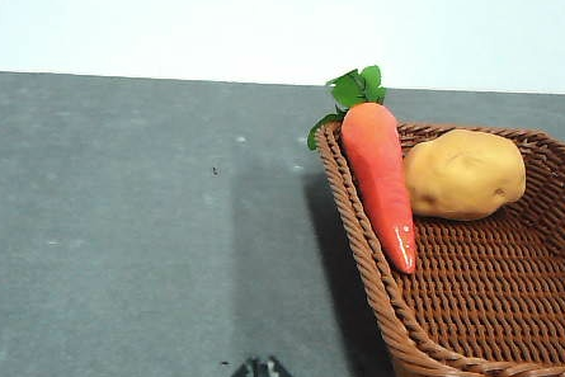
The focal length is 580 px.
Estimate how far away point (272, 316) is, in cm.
33.4
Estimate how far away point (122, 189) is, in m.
0.451
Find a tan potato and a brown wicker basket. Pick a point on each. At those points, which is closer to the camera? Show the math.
Tan potato: at (462, 175), depth ≈ 39.6 cm
Brown wicker basket: at (522, 328), depth ≈ 33.0 cm
Compare the depths: 33.0 < 39.6
Answer: brown wicker basket
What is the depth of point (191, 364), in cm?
29.6
